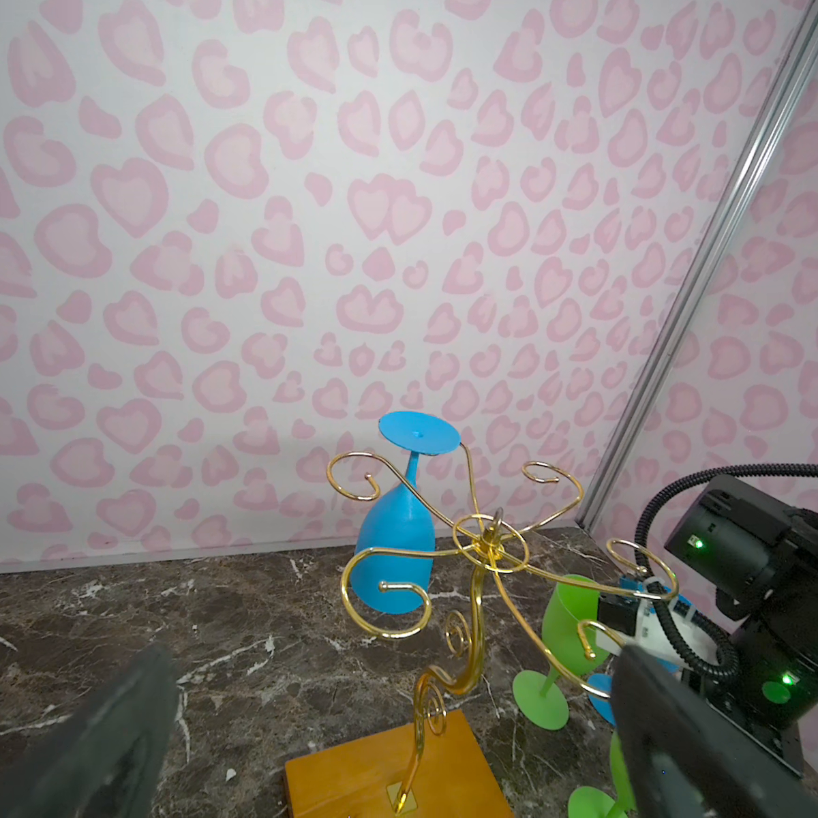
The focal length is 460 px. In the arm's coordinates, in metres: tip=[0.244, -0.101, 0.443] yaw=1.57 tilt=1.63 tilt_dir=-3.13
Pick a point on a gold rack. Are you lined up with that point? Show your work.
Gold rack: at (495, 532)
Going straight down, the gripper lands: below the picture
Error right in the picture ≈ 0.110 m
Error up in the picture ≈ 0.207 m
Picture right, in the arm's axes = (cos(yaw), sin(yaw)) = (cos(1.57), sin(1.57)) = (0.001, 1.000)
Picture up, in the arm's axes = (-sin(yaw), cos(yaw)) = (-1.000, 0.001)
Move = error right × picture right + error up × picture up = 0.110 × (0.001, 1.000) + 0.207 × (-1.000, 0.001) = (-0.207, 0.110) m
Target = tip + move = (0.244, -0.101) + (-0.207, 0.110) = (0.037, 0.009) m
Distance to move = √((-0.207)² + 0.110²) = 0.234 m
Lined up (within 0.02 m)? 0.234 ≥ 0.02, so no
